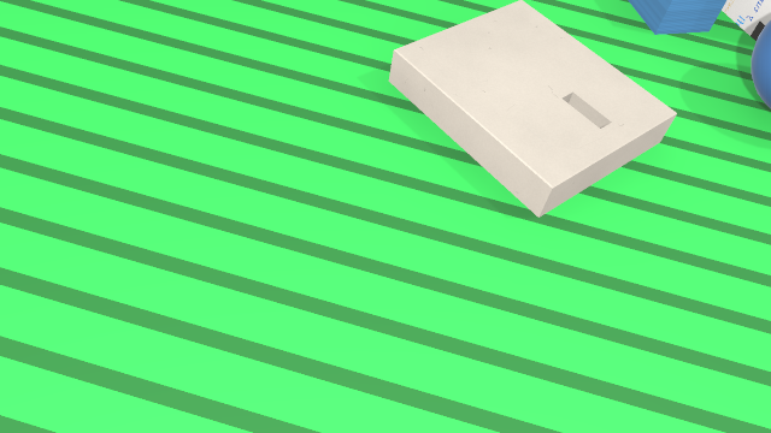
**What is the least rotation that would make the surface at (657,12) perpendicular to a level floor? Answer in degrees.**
0°

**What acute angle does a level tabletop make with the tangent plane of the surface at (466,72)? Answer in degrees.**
0°

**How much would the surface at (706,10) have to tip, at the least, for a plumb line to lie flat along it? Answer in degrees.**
0°

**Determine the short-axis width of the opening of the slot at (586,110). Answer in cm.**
0.7 cm

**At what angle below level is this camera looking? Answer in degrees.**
50°

